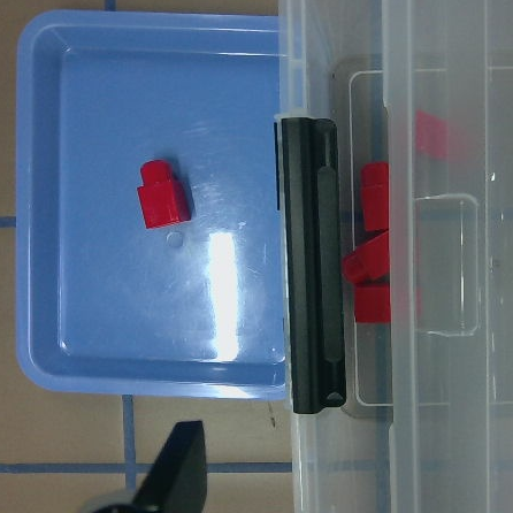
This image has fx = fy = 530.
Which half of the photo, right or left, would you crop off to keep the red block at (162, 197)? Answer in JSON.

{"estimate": "right"}

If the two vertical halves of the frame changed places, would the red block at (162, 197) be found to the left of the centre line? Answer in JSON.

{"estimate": "no"}

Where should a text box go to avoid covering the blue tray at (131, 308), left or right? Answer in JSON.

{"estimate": "right"}

